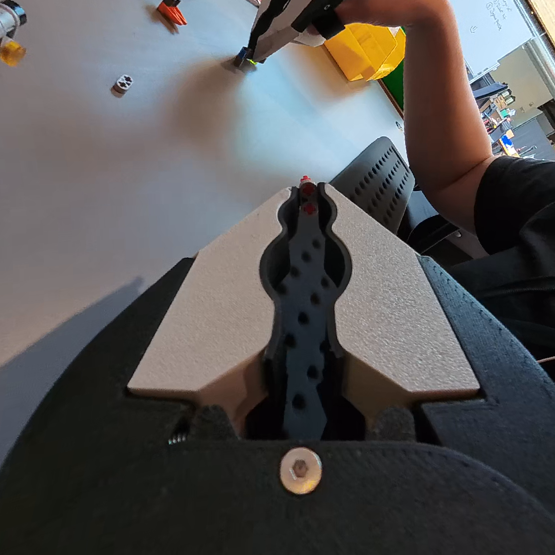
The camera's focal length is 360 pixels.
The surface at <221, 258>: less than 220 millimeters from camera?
Yes
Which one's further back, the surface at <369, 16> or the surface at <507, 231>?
The surface at <507, 231>
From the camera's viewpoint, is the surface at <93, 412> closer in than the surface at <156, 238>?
Yes
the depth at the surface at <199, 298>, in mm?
Around 87 millimeters
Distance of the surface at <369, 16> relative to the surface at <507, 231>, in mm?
Around 266 millimeters
